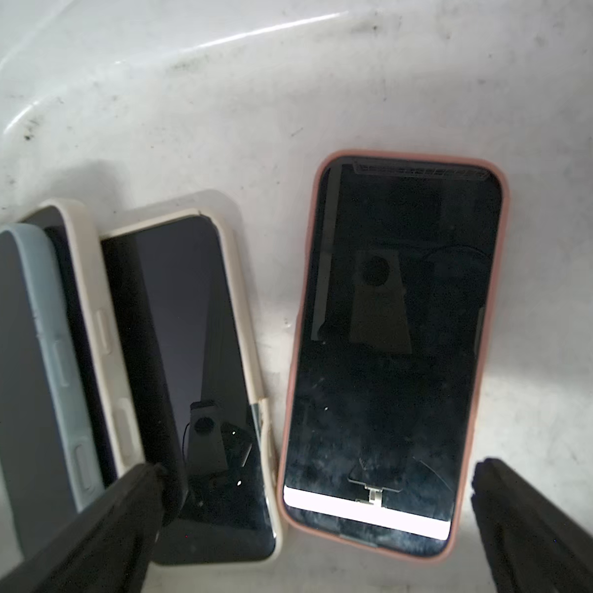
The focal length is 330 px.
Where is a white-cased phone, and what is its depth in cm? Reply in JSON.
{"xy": [194, 360], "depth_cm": 14.8}
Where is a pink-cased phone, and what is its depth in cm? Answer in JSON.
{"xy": [394, 349], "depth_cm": 13.2}
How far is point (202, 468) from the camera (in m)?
0.149
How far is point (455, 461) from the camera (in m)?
0.129
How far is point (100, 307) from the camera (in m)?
0.141
